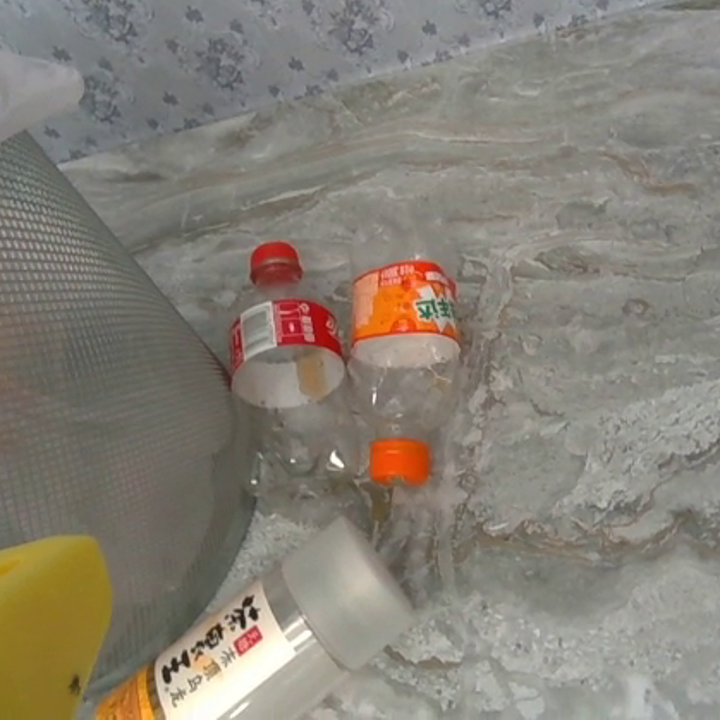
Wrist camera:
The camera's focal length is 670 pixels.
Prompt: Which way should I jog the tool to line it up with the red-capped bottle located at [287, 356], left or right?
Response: Left, that's it.

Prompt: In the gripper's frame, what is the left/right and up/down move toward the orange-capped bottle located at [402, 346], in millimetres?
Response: Move the gripper 14 mm to the left and 94 mm down.

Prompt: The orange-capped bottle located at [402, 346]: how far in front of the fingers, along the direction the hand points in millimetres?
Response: About 237 mm.

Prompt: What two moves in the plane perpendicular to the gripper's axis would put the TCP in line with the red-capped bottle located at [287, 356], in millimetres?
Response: The in-plane displacement from the gripper axis to the red-capped bottle located at [287, 356] amounts to 75 mm to the left and 103 mm down.

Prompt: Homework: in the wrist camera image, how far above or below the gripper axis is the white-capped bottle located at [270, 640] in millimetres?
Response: Shift 167 mm down to line up.

